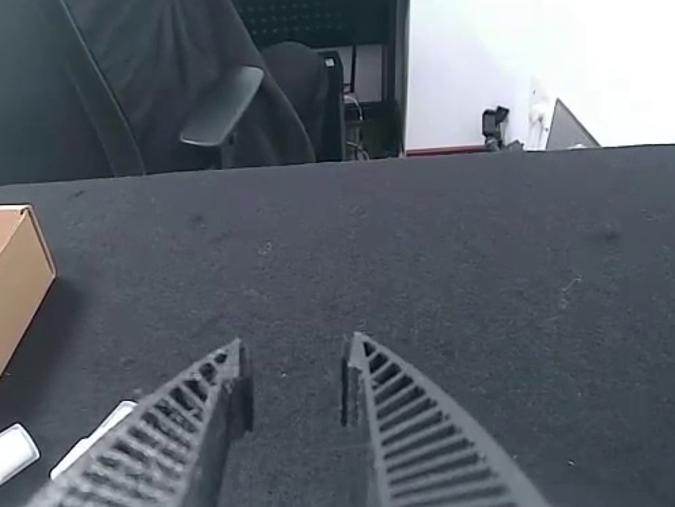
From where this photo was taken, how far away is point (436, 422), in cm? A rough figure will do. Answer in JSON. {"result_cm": 11}
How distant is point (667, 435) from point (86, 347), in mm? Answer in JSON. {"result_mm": 264}
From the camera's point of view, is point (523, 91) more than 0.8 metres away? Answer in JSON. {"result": true}
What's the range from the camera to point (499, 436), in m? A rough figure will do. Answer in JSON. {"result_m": 0.26}
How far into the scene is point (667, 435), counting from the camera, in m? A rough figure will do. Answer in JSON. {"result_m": 0.26}
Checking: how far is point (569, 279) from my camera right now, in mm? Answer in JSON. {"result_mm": 330}
